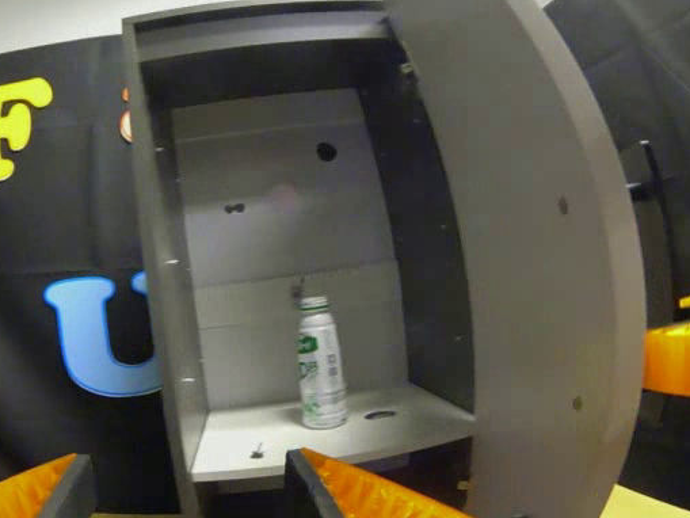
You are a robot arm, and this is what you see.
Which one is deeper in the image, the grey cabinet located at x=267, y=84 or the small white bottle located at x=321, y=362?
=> the grey cabinet
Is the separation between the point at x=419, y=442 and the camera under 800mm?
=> yes
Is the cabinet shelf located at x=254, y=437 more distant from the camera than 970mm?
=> no
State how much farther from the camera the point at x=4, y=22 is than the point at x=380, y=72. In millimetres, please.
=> roughly 158mm
